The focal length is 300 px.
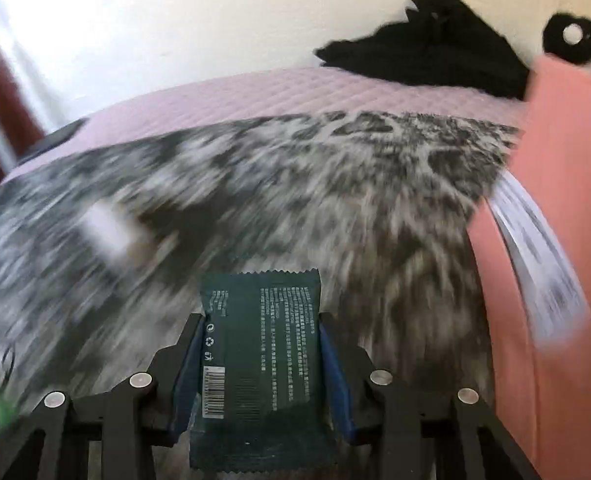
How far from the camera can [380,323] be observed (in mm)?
155

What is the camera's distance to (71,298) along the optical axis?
180mm

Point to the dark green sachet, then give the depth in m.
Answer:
[263,364], 0.090 m

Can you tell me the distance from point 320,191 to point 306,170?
0.026 m

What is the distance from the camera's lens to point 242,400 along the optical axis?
83 mm

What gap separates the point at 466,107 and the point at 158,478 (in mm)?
430

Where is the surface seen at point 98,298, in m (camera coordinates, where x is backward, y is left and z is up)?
(-0.179, 0.140, -0.042)

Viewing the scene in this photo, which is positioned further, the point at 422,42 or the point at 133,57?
the point at 133,57

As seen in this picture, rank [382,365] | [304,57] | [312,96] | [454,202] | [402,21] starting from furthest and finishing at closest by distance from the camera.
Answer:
[304,57] > [402,21] > [312,96] > [454,202] > [382,365]

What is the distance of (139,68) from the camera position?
49.1 cm

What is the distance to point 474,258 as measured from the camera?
0.172 metres

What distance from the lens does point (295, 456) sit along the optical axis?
7.5 centimetres

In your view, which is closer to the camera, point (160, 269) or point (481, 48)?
point (160, 269)

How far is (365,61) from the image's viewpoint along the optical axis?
0.370m

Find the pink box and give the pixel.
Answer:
(586, 257)

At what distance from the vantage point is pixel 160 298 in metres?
0.176

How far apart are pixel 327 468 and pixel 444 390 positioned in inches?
2.74

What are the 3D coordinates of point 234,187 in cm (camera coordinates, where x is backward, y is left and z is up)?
(-23.2, 4.8, 4.2)

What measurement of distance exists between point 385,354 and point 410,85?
0.336 meters
